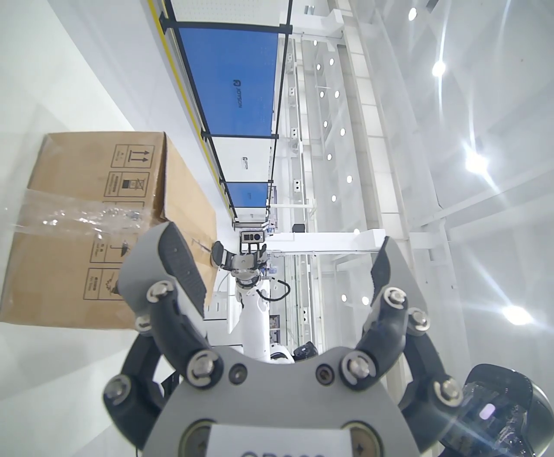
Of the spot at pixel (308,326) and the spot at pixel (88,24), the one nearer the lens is the spot at pixel (88,24).
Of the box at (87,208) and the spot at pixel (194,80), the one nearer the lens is the box at (87,208).
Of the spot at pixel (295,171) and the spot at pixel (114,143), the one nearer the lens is the spot at pixel (114,143).
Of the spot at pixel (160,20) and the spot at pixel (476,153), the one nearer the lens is the spot at pixel (160,20).
